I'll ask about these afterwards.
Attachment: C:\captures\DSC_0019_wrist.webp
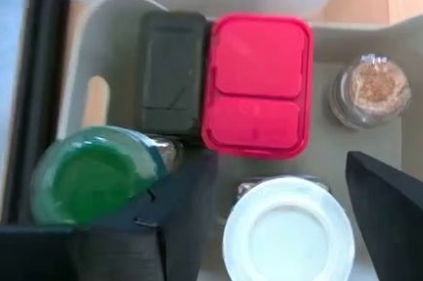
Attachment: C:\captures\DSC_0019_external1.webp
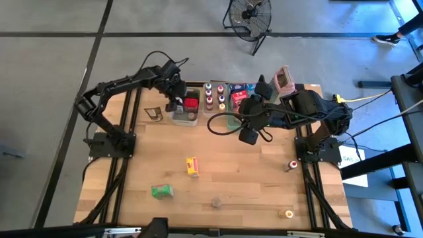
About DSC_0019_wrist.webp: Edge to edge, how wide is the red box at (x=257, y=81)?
47 mm
